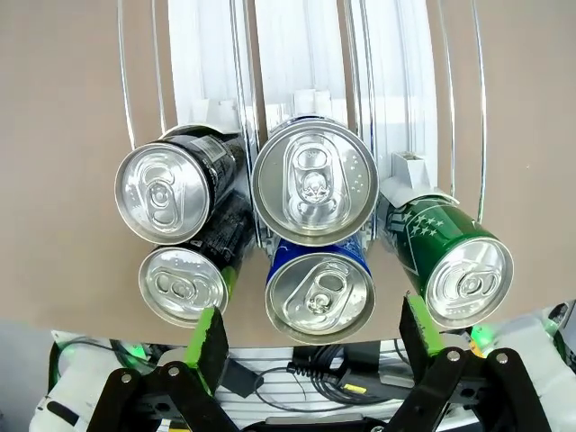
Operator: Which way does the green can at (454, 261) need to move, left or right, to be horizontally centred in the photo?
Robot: left
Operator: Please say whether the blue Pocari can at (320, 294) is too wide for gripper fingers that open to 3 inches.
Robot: no
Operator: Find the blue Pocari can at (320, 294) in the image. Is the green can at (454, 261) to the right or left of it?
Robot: right
